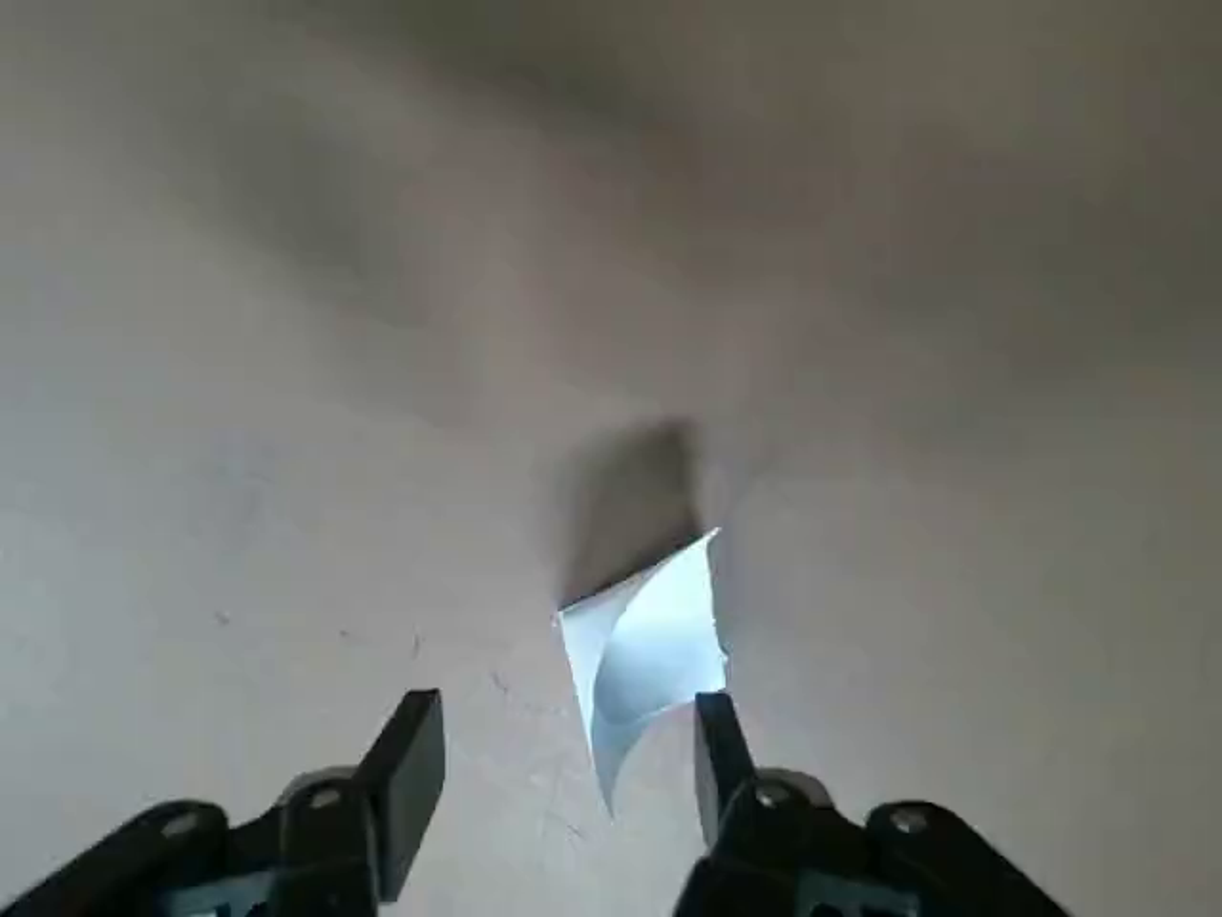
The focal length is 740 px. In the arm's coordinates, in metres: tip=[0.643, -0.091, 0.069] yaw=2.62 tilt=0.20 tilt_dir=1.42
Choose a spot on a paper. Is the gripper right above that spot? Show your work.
Paper: pixel (642, 648)
Going straight down, the gripper lands at: (568, 584)
Error right in the picture ≈ 0.021 m
Error up in the picture ≈ -0.018 m
Picture right, in the arm's axes = (cos(yaw), sin(yaw)) = (cos(2.62), sin(2.62)) = (-0.867, 0.498)
Picture up, in the arm's axes = (-sin(yaw), cos(yaw)) = (-0.498, -0.867)
Move = error right × picture right + error up × picture up = 0.021 × (-0.867, 0.498) + (-0.018) × (-0.498, -0.867) = (-0.009, 0.026) m
New position = tip + move = (0.643, -0.091) + (-0.009, 0.026) = (0.634, -0.065) m
Distance to move = √((-0.009)² + 0.026²) = 0.028 m
Lined up (within 0.02 m)? 0.028 ≥ 0.02, so no
